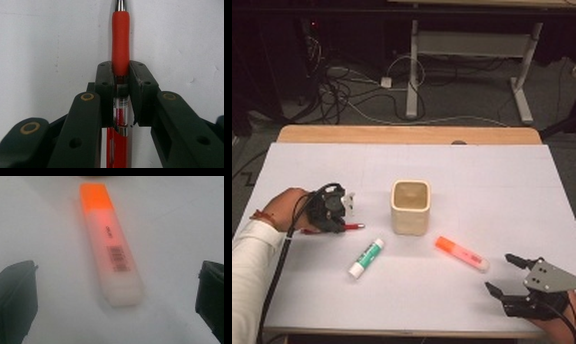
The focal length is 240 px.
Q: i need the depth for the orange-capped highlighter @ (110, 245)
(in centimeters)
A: about 16.4 cm
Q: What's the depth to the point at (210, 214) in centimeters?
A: about 24.9 cm
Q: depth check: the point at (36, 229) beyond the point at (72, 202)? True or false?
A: false
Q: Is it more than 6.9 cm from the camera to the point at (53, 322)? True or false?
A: true
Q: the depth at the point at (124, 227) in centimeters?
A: about 20.6 cm
